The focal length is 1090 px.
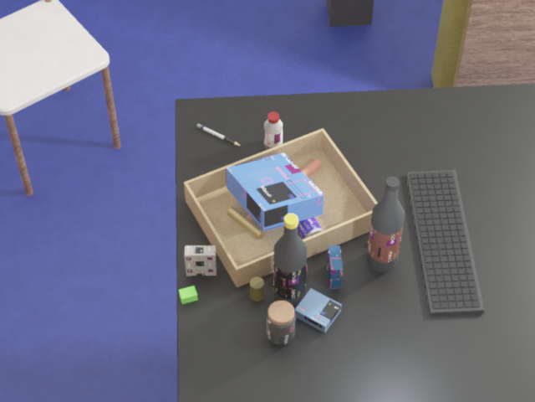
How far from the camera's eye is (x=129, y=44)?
4505 mm

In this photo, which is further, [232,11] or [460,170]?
[232,11]

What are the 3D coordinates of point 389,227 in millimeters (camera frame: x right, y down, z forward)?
(283, 61, 2527)

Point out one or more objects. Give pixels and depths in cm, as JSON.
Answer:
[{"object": "keyboard", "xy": [444, 244], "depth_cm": 270.0}, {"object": "box", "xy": [201, 260], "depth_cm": 261.4}]

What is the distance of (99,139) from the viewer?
13.723ft

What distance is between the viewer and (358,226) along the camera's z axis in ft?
8.866

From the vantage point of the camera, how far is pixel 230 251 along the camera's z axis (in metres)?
2.704

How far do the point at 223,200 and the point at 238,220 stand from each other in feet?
0.301

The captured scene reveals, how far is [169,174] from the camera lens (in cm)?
407.4

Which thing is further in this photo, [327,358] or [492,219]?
[492,219]

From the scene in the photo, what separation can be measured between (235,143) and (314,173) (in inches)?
9.16

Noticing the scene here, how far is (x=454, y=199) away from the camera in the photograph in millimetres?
2788

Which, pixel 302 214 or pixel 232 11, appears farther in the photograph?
pixel 232 11

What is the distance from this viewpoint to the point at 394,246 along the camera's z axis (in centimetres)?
259.5

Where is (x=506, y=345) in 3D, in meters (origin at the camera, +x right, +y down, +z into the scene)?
(0.555, 0.335, 2.541)

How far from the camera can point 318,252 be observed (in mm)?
2703

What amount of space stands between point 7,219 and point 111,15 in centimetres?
111.6

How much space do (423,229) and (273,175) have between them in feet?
1.305
